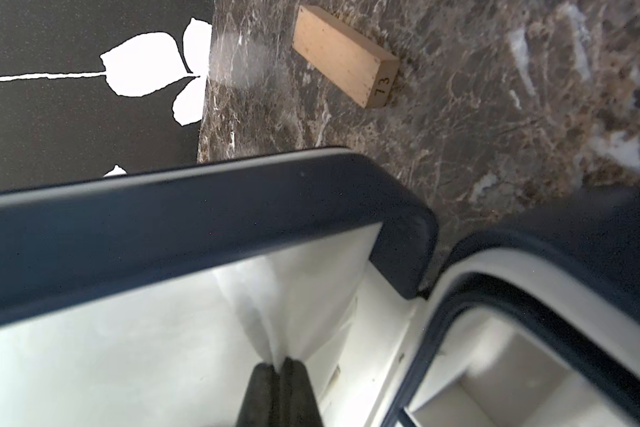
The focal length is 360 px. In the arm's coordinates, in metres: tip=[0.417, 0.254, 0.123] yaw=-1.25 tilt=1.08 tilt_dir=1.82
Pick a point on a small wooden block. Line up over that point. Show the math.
Small wooden block: at (356, 63)
Spot straight below the gripper: (322, 352)
Gap right in the image ~ -0.087 m (measured parallel to the ground, though from here the point appears right of the landing spot)
Gap up in the image ~ 0.059 m
Image right, in the arm's axes = (cos(yaw), sin(yaw)) = (cos(-1.25), sin(-1.25)) = (0.315, -0.949)
Image up, in the arm's axes = (-sin(yaw), cos(yaw)) = (0.949, 0.315)
Move = gap right * image right + gap up * image up = -0.087 * (0.315, -0.949) + 0.059 * (0.949, 0.315) = (0.029, 0.101) m
Target = tip + move = (0.417, 0.254) + (0.029, 0.101) = (0.446, 0.355) m
Length of the move = sqrt(0.029**2 + 0.101**2) = 0.105 m
Already lined up (within 0.02 m)? 0.105 >= 0.02, so no
